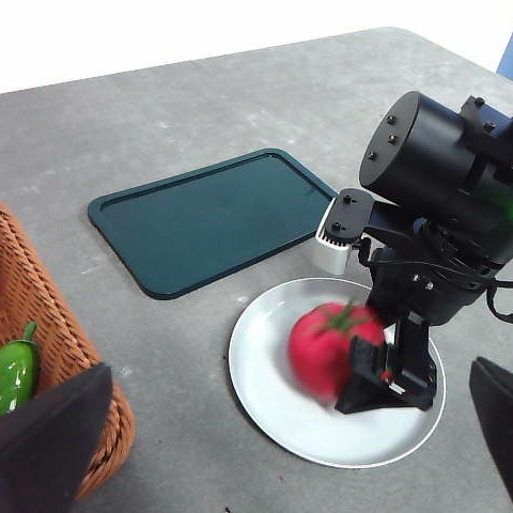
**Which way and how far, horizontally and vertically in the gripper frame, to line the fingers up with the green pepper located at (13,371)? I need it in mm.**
196 to the left; 123 down

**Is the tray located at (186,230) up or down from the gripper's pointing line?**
down

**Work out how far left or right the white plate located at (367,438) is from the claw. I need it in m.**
0.058 to the right

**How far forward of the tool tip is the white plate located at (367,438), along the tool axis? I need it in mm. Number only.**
207

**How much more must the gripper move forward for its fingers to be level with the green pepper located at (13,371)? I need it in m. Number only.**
0.186

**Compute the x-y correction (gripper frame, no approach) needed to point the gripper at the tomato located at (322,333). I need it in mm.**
22 to the right; 124 down

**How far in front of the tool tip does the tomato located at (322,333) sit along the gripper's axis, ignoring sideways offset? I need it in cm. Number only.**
23.9

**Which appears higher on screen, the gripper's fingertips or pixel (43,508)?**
the gripper's fingertips

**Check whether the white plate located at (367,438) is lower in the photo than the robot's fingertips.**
yes

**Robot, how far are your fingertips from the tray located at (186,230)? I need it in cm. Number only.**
42.7

